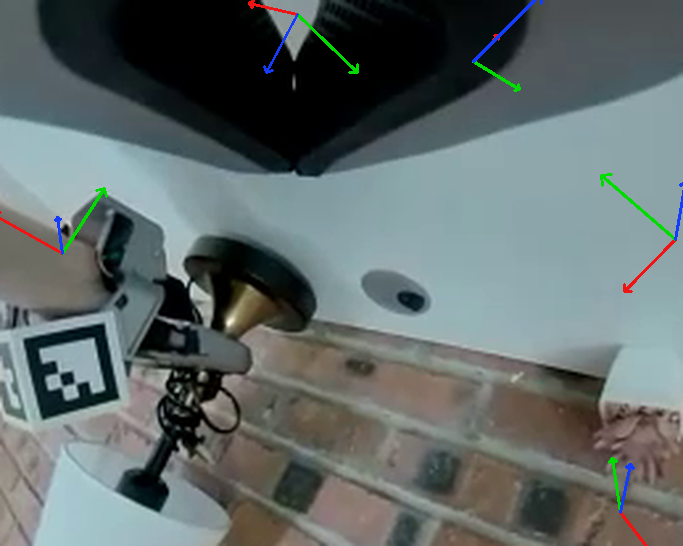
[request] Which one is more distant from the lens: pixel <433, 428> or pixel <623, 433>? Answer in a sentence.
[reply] Ranking pixel <433, 428> and pixel <623, 433> by depth, the farther comes out as pixel <433, 428>.
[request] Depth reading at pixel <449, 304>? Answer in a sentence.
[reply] The distance between the camera and pixel <449, 304> comes out to 12.2 in.
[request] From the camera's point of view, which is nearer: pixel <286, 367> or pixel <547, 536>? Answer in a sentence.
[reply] Between pixel <286, 367> and pixel <547, 536>, the one that comes first in depth is pixel <547, 536>.
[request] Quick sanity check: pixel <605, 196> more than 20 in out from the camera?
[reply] no
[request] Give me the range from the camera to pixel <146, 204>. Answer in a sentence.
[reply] The distance between the camera and pixel <146, 204> comes out to 15.1 in.
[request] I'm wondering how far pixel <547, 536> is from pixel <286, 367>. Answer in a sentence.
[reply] The straight-line distance between pixel <286, 367> and pixel <547, 536> is 11.4 in.
